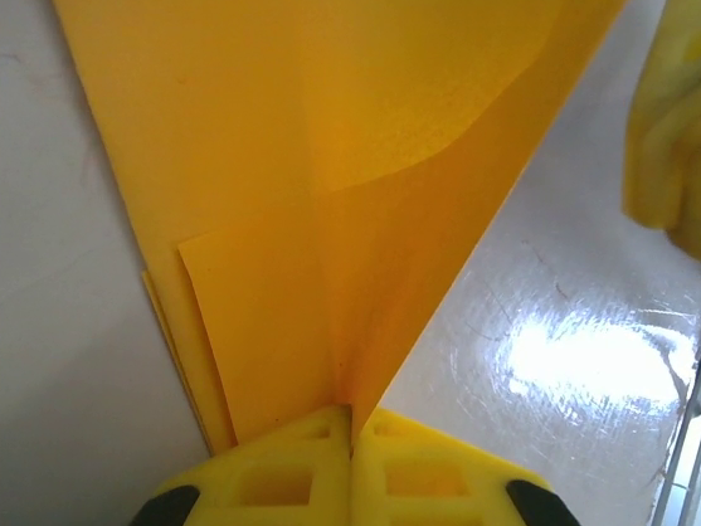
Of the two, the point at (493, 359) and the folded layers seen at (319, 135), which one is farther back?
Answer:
The point at (493, 359) sits farther back.
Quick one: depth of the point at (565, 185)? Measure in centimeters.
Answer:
It's 15.9cm away.
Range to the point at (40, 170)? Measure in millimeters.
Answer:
Maybe 65mm.
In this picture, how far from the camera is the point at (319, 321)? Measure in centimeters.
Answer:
9.4cm.
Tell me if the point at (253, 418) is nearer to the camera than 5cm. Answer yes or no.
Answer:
No.
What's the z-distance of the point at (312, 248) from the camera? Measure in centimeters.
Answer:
Depth: 9.4cm.
